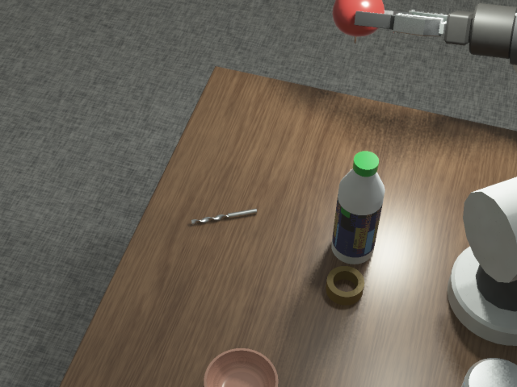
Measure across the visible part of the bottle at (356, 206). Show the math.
True span ~ 5.5 cm
Edge pixels: (337, 203), (381, 211)
Apparent span = sqrt((381 - 337)**2 + (211 - 203)**2) = 45 px
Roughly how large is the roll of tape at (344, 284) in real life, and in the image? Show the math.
True span ~ 5.1 cm
Edge pixels: (344, 266), (344, 305)
Apparent span = 305 - 266 = 39 px
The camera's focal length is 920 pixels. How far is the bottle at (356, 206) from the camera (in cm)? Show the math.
Depth = focal length * true span / apparent span = 920 * 5.5 / 45 = 112.4 cm
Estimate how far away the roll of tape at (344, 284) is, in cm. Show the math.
Depth = focal length * true span / apparent span = 920 * 5.1 / 39 = 120.3 cm
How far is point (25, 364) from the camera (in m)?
1.800
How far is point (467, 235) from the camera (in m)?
1.094
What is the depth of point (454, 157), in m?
1.339
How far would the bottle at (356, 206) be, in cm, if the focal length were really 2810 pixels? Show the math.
Depth = focal length * true span / apparent span = 2810 * 5.5 / 45 = 343.4 cm
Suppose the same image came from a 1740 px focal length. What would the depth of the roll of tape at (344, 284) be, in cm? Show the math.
Depth = focal length * true span / apparent span = 1740 * 5.1 / 39 = 227.5 cm
